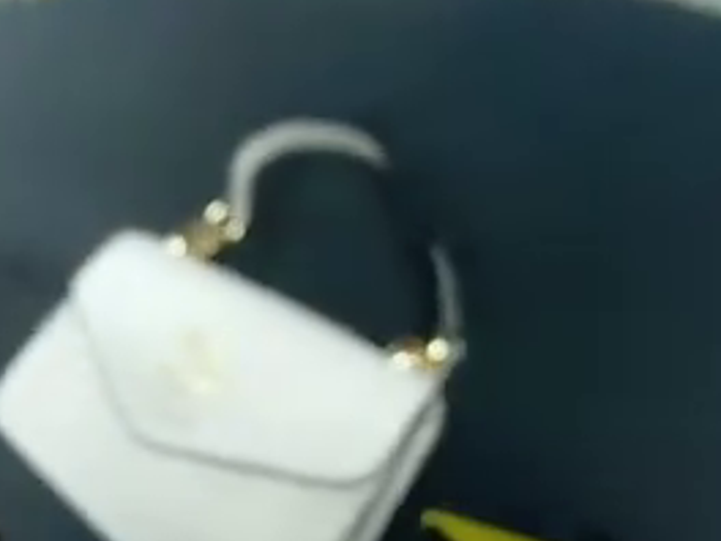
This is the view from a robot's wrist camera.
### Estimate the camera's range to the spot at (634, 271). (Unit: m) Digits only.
0.276

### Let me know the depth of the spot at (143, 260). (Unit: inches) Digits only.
11.3

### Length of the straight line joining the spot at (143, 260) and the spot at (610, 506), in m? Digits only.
0.261

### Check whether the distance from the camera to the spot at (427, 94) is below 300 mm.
no

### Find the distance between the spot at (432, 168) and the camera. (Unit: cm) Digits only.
33.1

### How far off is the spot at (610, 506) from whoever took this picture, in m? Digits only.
0.233

